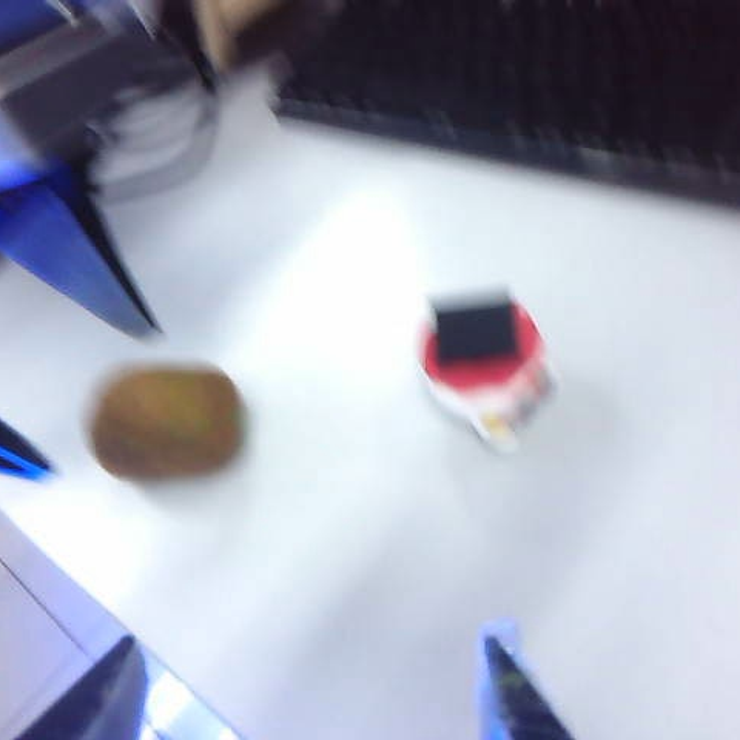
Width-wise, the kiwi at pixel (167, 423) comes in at 6.6 centimeters.
